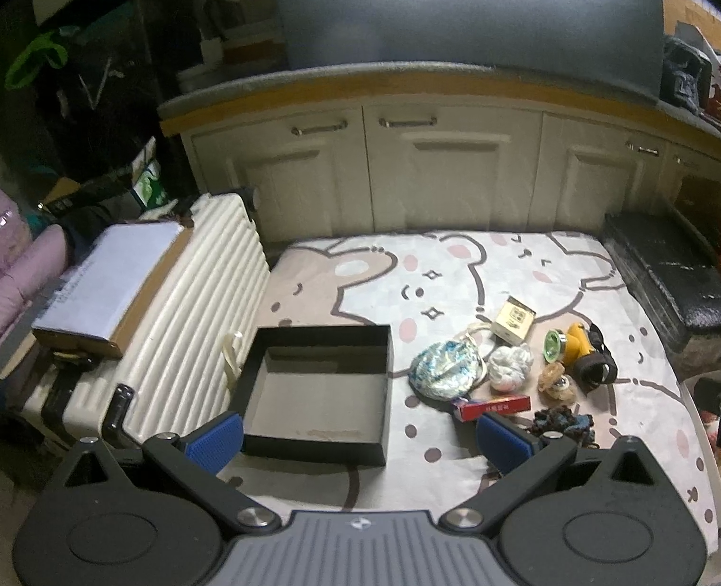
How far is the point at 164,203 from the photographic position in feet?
2.230

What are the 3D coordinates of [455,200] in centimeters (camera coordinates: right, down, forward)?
(20.1, -20.0, 71.7)

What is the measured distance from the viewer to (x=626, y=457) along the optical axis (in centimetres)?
6.8

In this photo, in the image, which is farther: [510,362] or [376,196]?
[376,196]

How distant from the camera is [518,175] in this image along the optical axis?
0.662 meters

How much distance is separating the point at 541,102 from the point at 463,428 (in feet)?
1.920

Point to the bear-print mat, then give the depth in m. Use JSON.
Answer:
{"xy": [455, 271], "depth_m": 0.649}

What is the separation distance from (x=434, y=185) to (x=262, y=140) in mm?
360

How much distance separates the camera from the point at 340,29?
47.0 cm

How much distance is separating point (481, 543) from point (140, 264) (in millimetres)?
459

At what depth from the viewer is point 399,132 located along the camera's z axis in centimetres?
62.8

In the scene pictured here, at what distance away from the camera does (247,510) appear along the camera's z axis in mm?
57

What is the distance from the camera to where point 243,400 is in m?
0.447

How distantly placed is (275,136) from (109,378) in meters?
0.529

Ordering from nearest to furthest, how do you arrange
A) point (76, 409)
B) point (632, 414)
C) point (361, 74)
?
point (76, 409), point (632, 414), point (361, 74)

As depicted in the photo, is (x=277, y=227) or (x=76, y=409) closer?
(x=76, y=409)

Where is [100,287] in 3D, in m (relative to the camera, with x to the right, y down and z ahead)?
(-0.322, -0.016, 0.351)

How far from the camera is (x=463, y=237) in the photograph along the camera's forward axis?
725mm
